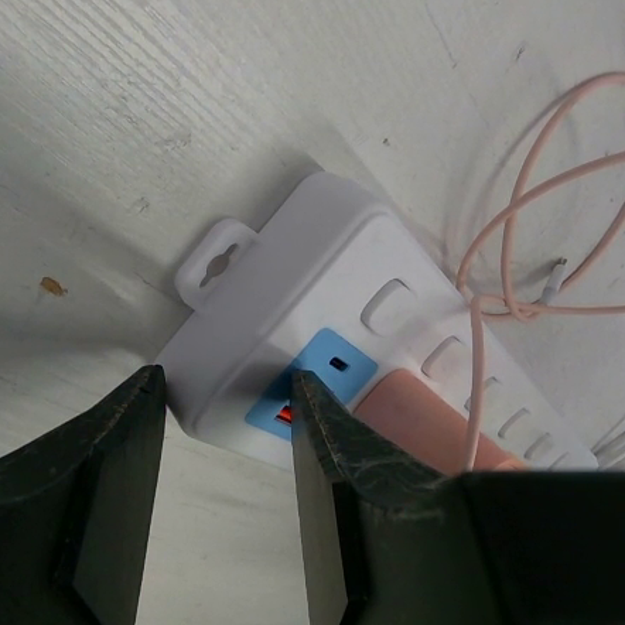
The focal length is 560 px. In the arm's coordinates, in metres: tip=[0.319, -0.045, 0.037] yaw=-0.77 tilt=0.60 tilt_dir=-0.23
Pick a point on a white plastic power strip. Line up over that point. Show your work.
White plastic power strip: at (334, 282)
Going straight down, the gripper lands at: (226, 381)
Offset right in the picture ~ 0.026 m
Offset up in the picture ~ 0.028 m
Picture right, in the arm's axes = (cos(yaw), sin(yaw)) = (cos(-0.77), sin(-0.77)) = (0.718, -0.696)
Picture up, in the arm's axes = (-sin(yaw), cos(yaw)) = (0.696, 0.718)
Move = offset right * picture right + offset up * picture up = 0.026 * (0.718, -0.696) + 0.028 * (0.696, 0.718) = (0.038, 0.002) m
Goal = tip + move = (0.319, -0.045) + (0.038, 0.002) = (0.357, -0.043) m
Distance to move = sqrt(0.038**2 + 0.002**2) = 0.038 m
Lined up to begin with (within 0.02 m)? 0.038 >= 0.02, so no
